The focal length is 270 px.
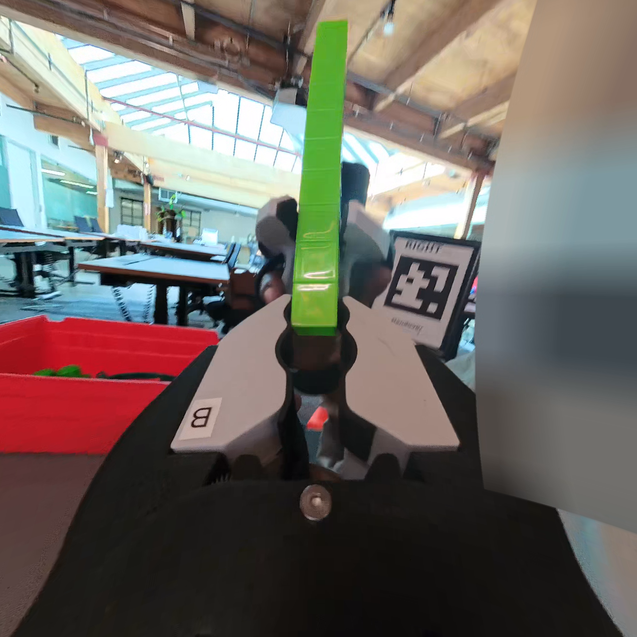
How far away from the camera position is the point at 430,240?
713mm

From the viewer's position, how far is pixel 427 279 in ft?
2.290

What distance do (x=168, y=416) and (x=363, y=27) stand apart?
4277 mm

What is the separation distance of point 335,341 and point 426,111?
493.0cm

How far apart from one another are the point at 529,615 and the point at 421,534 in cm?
1.5

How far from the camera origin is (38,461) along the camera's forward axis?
0.960ft

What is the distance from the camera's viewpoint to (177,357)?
49.1 centimetres

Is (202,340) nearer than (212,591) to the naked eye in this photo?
No

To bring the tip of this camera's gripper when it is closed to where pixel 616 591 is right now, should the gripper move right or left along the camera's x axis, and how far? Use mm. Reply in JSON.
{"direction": "right", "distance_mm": 161}

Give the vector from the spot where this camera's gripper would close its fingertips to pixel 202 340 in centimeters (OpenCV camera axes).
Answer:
(-21.4, 5.1, 34.9)

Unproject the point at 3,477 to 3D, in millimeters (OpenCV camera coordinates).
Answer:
(-316, 160, 268)

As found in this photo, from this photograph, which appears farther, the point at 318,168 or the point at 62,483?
the point at 62,483

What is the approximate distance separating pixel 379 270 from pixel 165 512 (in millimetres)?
142

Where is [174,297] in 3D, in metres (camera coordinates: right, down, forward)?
(-2.255, -0.334, 4.171)

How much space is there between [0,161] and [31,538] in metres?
7.119

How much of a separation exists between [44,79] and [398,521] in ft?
21.994

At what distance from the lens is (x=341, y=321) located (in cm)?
12.3

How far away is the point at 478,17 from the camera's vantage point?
2376 millimetres

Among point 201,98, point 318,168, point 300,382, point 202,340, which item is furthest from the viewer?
point 201,98

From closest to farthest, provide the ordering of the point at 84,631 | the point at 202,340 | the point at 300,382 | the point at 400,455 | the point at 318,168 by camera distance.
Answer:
the point at 84,631
the point at 400,455
the point at 318,168
the point at 300,382
the point at 202,340

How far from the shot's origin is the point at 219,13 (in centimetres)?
296.7

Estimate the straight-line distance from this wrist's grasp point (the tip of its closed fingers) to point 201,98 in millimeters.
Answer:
6307

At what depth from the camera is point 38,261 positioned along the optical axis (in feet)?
10.741

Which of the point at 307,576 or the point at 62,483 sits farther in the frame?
the point at 62,483

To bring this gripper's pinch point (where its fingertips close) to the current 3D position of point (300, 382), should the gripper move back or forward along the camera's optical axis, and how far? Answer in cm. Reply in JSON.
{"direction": "forward", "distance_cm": 5.3}

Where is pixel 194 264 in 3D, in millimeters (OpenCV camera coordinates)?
(-1018, -446, 2196)

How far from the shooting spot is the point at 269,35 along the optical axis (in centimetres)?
316.7
